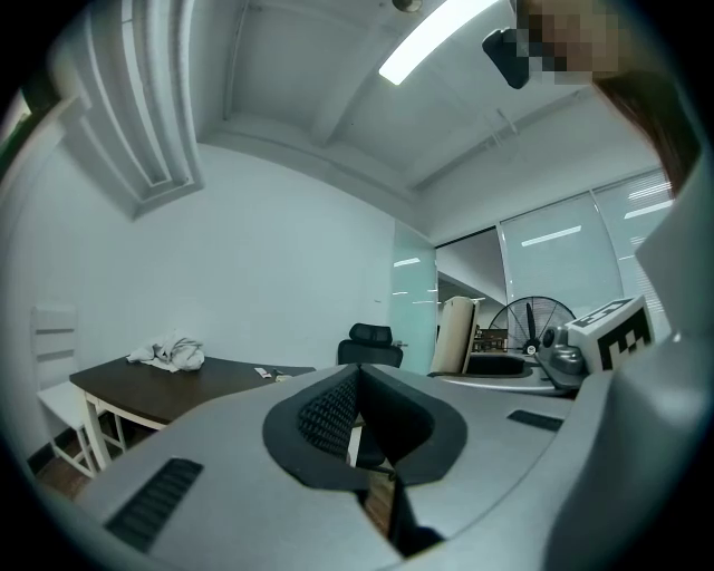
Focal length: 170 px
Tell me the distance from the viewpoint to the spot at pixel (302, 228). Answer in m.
Around 1.51 m
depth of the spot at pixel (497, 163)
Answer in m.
Around 1.70 m
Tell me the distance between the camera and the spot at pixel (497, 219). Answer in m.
Around 1.71 m
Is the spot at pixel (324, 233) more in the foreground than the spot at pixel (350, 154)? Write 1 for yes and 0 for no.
1
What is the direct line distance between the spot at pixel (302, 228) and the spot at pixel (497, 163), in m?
Around 2.80 m
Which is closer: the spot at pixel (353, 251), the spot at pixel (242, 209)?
The spot at pixel (242, 209)
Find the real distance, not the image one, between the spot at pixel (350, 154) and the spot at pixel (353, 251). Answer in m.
Around 1.65 m
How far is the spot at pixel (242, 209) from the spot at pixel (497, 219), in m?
Around 2.81 m
